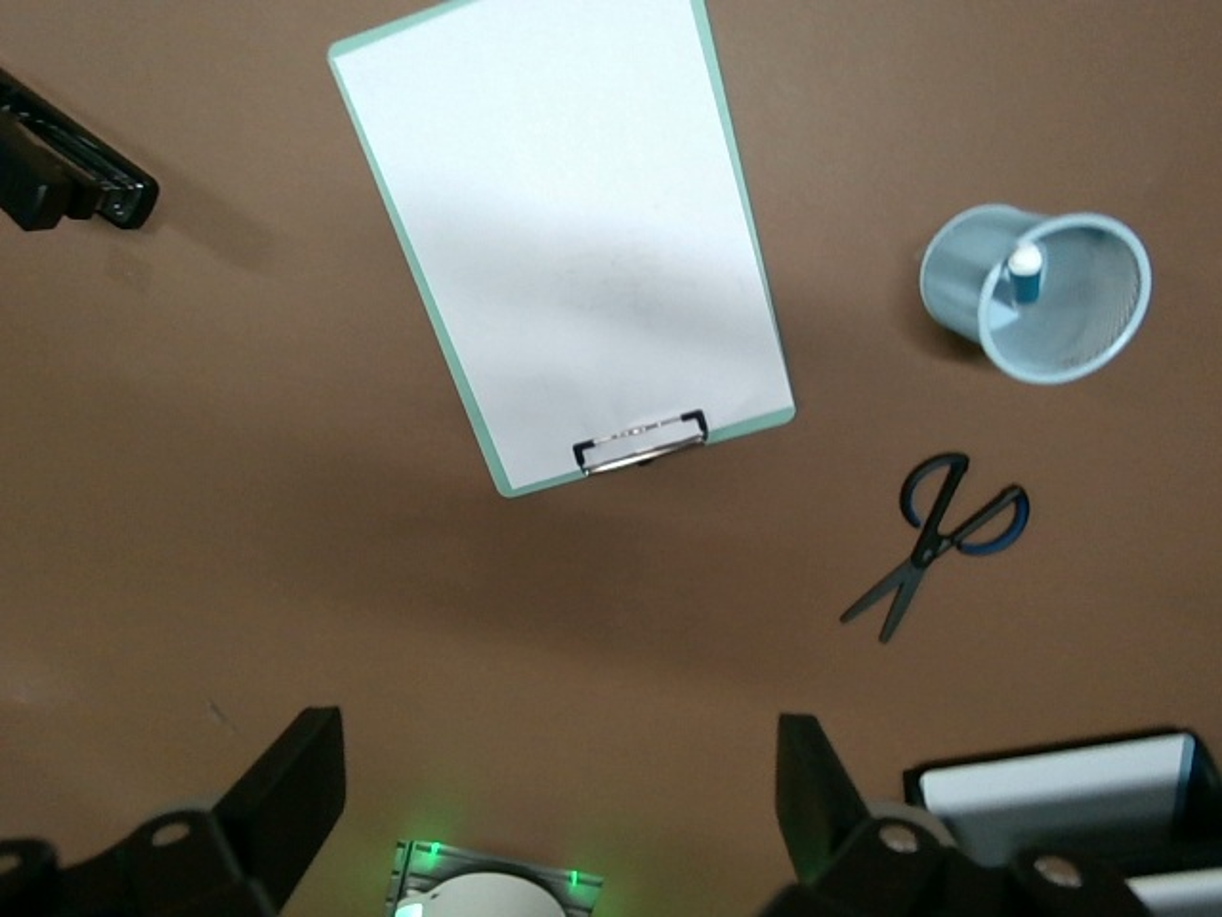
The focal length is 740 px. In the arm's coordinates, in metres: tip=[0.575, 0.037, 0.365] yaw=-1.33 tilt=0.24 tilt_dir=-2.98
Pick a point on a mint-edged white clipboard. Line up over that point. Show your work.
Mint-edged white clipboard: pixel (548, 138)
Going straight down, the gripper lands at: (603, 361)
Gap right in the picture ≈ -0.031 m
Gap up in the picture ≈ 0.142 m
Picture right, in the arm's axes = (cos(yaw), sin(yaw)) = (cos(-1.33), sin(-1.33)) = (0.238, -0.971)
Picture up, in the arm's axes = (-sin(yaw), cos(yaw)) = (0.971, 0.238)
Move = gap right × picture right + gap up × picture up = -0.031 × (0.238, -0.971) + 0.142 × (0.971, 0.238) = (0.131, 0.064) m
Target = tip + move = (0.575, 0.037) + (0.131, 0.064) = (0.706, 0.101) m
Distance to move = √(0.131² + 0.064²) = 0.146 m
Lined up before moving (within 0.02 m)? 0.146 ≥ 0.02, so no
